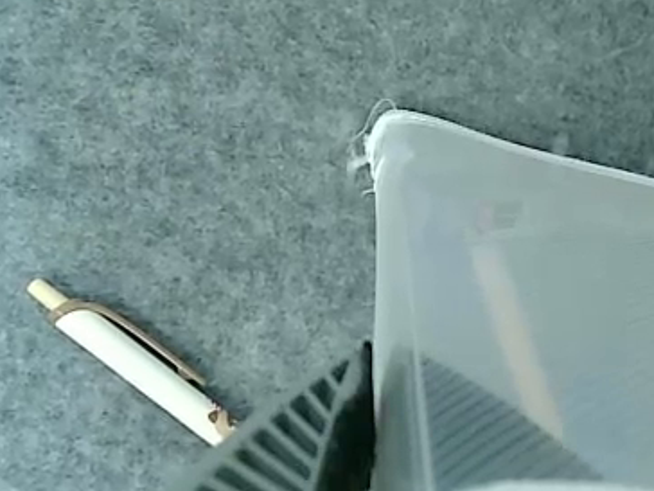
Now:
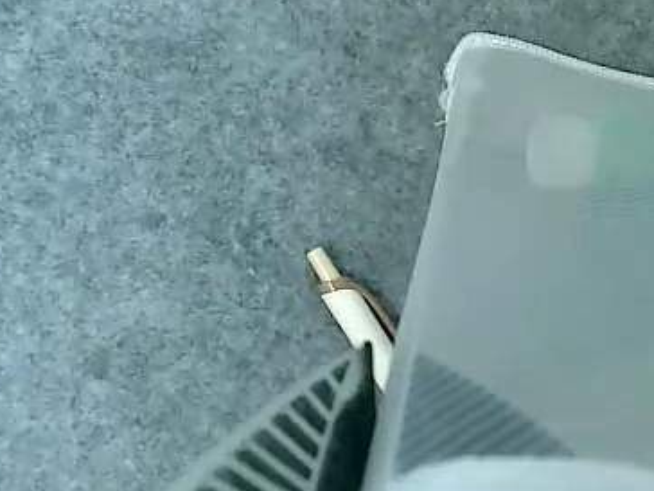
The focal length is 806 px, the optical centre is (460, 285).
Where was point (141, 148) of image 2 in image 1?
out of view
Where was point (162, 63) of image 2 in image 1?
out of view
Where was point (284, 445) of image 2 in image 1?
on the gripper
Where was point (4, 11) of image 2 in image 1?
out of view
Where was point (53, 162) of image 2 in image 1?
out of view
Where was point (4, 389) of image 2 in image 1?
out of view
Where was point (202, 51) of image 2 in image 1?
out of view
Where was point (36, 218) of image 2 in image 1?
out of view
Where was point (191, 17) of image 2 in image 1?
out of view
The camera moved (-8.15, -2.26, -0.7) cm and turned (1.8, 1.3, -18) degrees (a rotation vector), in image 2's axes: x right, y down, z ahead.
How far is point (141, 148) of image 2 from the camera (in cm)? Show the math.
In image 1: out of view, so can't triangulate
Depth ≈ 24.2 cm
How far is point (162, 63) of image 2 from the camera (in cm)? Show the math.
In image 1: out of view, so can't triangulate
Depth ≈ 24.1 cm
